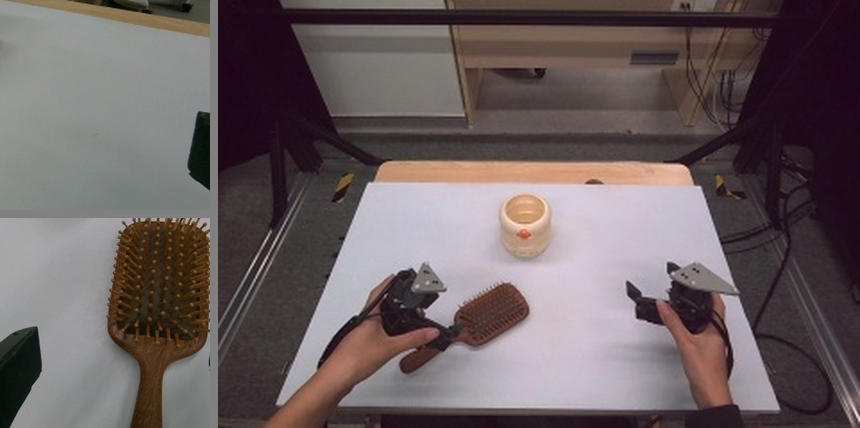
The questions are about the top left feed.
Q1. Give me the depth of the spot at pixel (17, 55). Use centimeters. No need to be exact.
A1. 30 centimeters

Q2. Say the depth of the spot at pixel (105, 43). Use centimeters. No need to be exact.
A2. 33 centimeters

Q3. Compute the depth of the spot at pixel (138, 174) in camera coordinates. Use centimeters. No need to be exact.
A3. 19 centimeters

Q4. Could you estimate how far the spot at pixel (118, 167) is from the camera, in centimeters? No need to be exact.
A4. 20 centimeters

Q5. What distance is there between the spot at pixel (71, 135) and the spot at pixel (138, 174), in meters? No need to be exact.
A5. 0.06 meters

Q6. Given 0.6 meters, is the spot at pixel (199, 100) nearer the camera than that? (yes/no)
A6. yes

